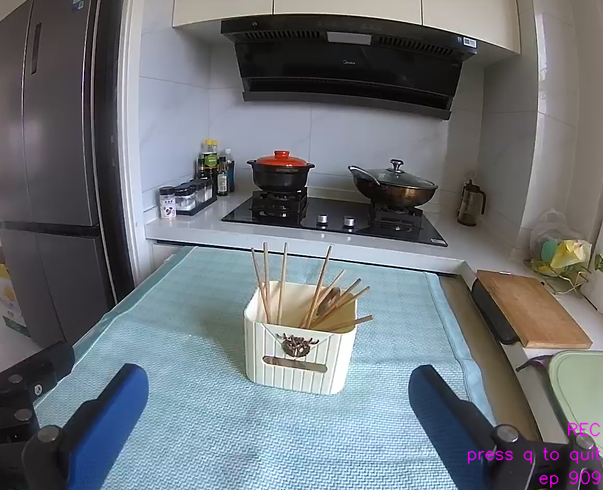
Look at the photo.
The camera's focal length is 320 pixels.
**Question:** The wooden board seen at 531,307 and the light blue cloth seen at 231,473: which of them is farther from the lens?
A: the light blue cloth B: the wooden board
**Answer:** B

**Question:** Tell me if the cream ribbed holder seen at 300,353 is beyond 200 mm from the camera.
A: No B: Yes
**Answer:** B

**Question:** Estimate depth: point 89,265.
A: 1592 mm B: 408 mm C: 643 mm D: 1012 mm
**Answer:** D

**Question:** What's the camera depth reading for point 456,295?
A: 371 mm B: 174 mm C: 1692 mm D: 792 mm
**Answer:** D

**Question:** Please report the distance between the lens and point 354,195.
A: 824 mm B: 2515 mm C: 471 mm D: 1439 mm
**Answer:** D

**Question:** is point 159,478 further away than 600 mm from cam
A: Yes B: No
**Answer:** B

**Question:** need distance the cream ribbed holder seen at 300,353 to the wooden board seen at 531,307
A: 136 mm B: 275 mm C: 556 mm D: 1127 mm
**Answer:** C

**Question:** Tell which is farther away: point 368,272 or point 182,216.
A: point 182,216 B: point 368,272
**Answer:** A

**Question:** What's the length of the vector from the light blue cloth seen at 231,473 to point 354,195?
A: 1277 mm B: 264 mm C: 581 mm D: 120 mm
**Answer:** A

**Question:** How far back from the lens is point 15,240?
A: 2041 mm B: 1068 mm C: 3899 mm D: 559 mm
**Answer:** B

